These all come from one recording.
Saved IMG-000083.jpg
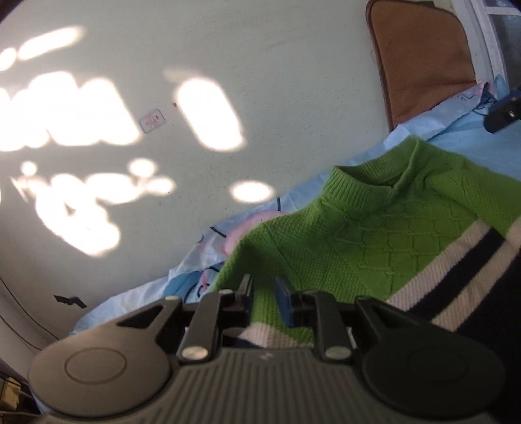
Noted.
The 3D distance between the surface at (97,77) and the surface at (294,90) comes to sixteen inches.
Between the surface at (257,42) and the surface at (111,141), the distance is fourteen inches.
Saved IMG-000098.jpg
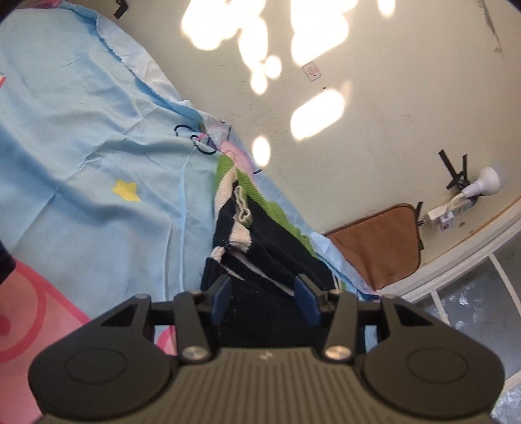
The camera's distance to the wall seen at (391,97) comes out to fifteen inches.
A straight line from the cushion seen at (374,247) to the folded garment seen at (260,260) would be eighteen inches long.
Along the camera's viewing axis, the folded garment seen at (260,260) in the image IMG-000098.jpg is eleven inches out.
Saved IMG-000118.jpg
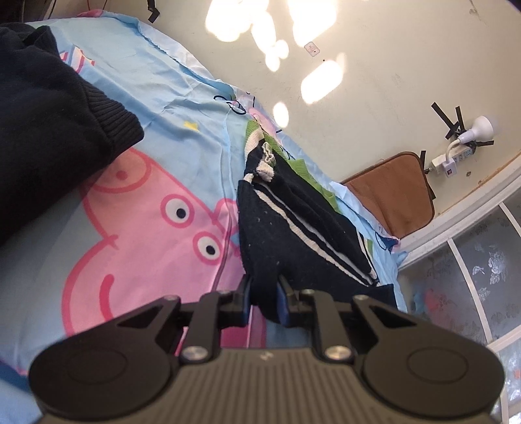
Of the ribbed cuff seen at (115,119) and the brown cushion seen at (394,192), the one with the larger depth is the brown cushion.
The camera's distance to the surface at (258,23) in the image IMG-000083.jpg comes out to thirteen inches.
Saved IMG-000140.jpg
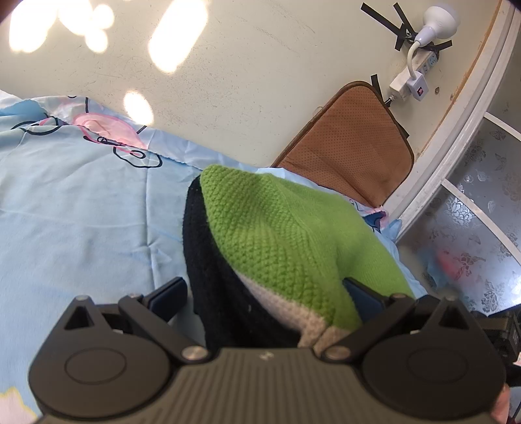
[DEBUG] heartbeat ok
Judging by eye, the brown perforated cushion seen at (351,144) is eighteen inches from the camera.
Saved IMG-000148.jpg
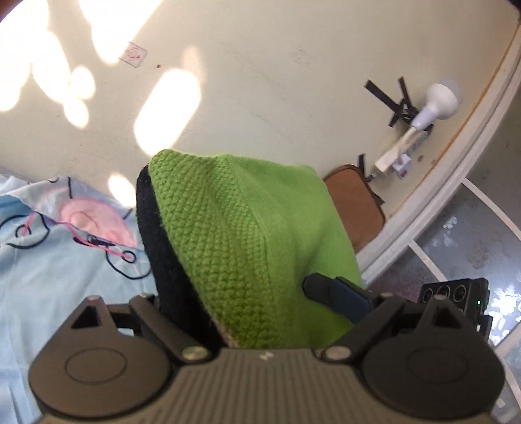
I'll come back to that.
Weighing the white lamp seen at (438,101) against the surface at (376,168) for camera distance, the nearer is the white lamp seen at (438,101).
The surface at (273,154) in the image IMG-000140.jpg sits eighteen inches from the camera.
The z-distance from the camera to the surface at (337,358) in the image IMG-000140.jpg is two inches.
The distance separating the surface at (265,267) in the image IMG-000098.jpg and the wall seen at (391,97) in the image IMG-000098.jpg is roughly sixteen inches.
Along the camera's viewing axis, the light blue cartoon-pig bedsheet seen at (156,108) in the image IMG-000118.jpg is ten inches out.
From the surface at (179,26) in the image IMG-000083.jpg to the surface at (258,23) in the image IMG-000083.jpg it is six inches.
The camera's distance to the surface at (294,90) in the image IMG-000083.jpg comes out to seventeen inches.
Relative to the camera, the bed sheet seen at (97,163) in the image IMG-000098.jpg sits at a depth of six inches.
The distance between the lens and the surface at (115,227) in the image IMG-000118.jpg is six inches.
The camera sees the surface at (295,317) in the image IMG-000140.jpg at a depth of three inches.
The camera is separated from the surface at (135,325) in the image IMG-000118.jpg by three inches.
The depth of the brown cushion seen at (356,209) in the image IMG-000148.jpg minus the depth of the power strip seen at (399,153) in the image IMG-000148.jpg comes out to five inches.
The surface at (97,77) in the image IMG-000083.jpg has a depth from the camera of thirteen inches.
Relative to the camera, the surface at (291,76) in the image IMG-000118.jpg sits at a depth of twenty inches.
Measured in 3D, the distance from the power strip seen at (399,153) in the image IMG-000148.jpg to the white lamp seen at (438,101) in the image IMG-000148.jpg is six inches.
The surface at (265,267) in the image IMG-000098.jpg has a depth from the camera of eleven inches.
